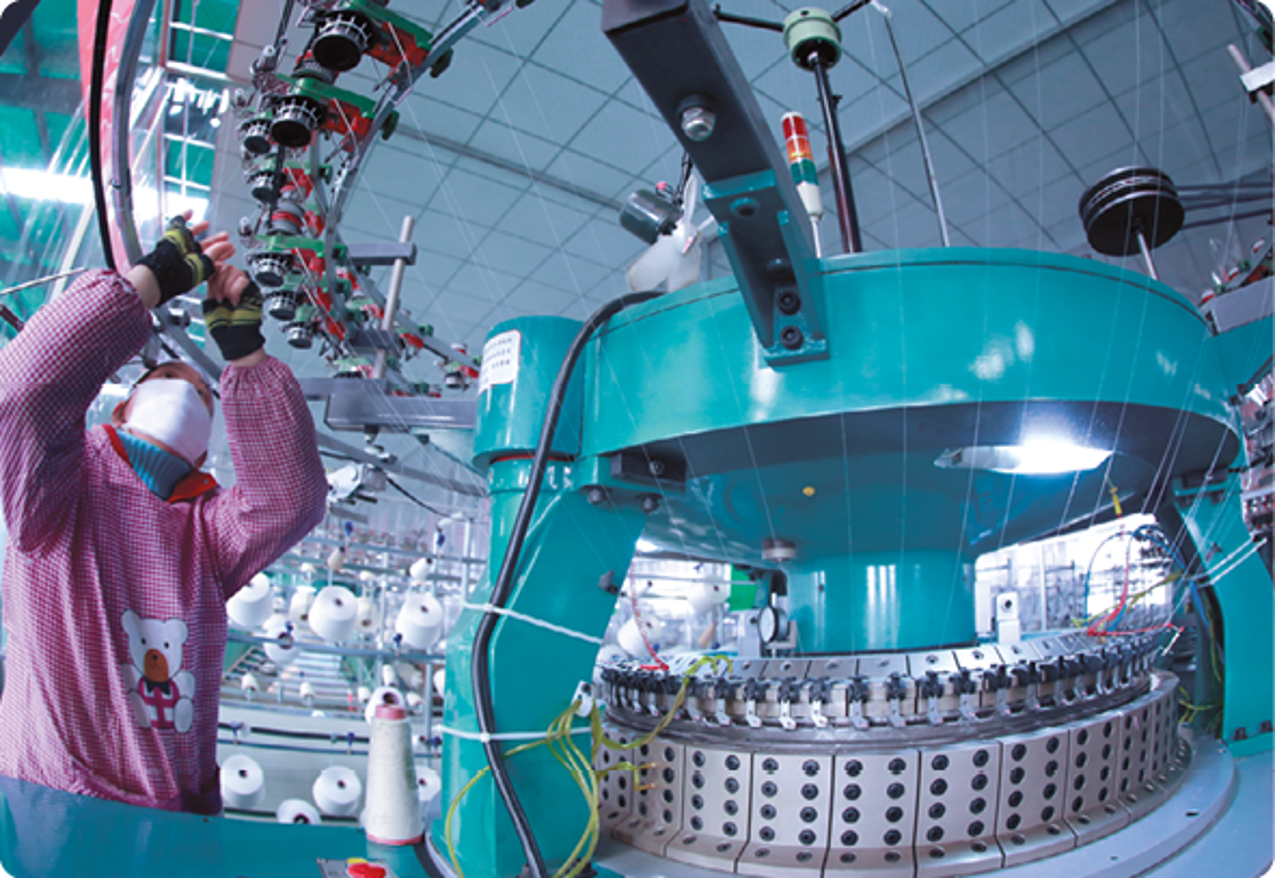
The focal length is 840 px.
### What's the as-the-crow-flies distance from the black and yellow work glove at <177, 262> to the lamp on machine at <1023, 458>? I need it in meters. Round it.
1.32

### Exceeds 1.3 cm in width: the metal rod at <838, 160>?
yep

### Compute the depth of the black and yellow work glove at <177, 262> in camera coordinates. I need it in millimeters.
1194

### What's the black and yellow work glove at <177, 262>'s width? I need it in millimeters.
105

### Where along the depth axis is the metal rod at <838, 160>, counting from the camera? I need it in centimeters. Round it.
144

